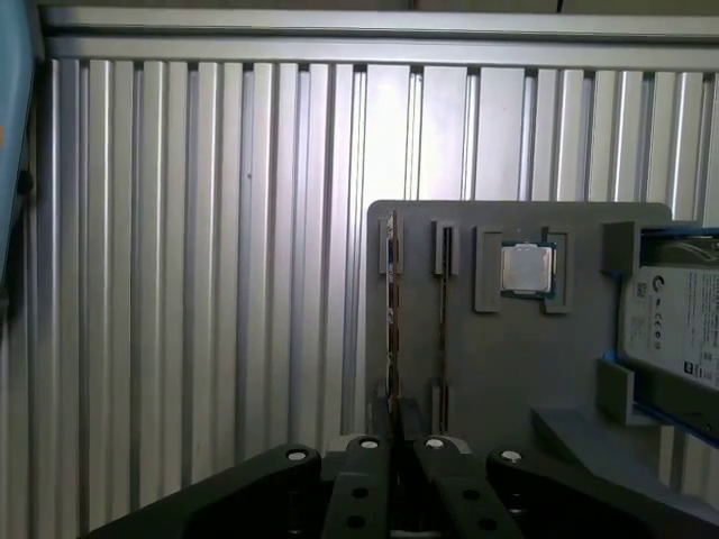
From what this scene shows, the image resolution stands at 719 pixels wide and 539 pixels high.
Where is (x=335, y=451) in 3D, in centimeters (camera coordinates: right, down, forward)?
(-0.6, 4.6, 11.5)

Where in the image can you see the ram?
(393,337)

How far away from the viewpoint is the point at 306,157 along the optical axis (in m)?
0.31

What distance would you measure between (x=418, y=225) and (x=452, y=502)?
0.764ft

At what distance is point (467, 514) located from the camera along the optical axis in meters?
0.08

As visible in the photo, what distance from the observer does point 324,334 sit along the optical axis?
31.7 cm

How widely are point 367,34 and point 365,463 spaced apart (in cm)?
29.2

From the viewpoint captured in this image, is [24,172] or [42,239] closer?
[24,172]

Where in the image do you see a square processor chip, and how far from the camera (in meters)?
(526,270), 0.293 meters

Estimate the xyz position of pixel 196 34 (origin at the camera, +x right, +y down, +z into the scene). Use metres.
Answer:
(-0.117, -0.171, 0.313)

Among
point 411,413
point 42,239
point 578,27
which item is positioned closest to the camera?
point 411,413

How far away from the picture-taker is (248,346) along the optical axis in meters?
0.32

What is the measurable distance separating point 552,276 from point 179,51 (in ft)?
0.98

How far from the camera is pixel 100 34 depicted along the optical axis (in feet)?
1.03

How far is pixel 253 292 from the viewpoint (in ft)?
1.04

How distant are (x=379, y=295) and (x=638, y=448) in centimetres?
21.1

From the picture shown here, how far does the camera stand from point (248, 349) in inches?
12.59

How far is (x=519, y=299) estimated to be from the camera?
0.30 meters

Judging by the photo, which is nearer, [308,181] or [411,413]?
[411,413]
